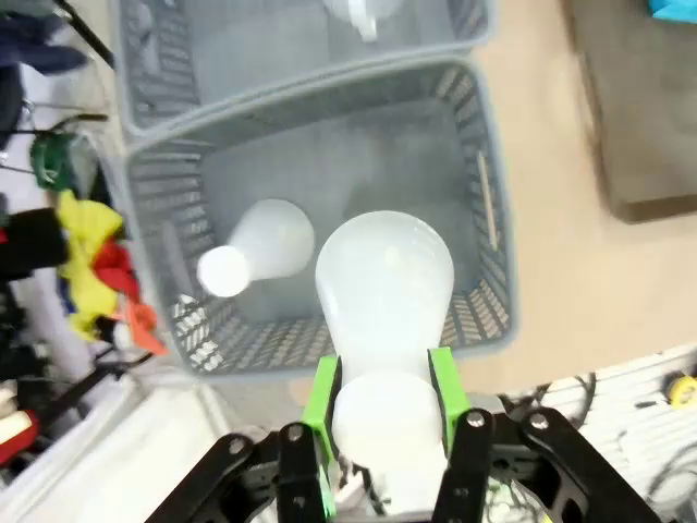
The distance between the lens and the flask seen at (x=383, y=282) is 18.7 cm.
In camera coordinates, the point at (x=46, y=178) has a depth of 121.5 cm.
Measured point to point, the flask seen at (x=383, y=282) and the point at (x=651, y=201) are 36.4 cm apart.
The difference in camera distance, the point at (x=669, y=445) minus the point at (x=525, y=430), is 46.3 cm.
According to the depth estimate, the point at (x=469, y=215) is 38.7 cm from the camera.
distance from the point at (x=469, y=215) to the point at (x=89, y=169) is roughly 144.9 cm
